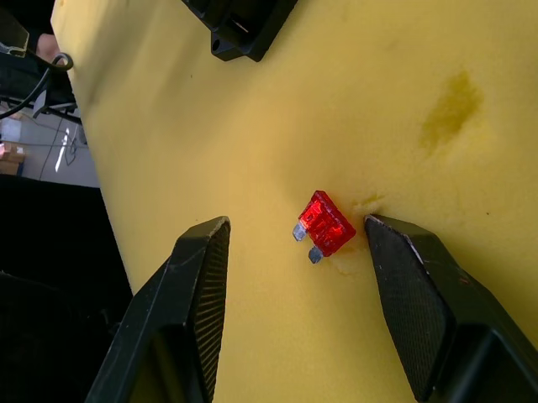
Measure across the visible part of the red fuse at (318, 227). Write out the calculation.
True size ≈ 1.7 cm
Edge pixels: (304, 209), (337, 250)
Size in pixels = √((337 − 304)² + (250 − 209)²) = 53 px
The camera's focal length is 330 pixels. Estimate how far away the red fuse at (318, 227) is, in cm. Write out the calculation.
Distance from the camera = focal length × true size ÷ size in pixels = 330 × 1.7 ÷ 53 = 10.6 cm
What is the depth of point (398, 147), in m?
0.099
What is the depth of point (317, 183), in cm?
11.7
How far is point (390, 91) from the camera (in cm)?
10.2
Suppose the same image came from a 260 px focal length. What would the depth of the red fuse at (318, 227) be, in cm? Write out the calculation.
Distance from the camera = focal length × true size ÷ size in pixels = 260 × 1.7 ÷ 53 = 8.3 cm
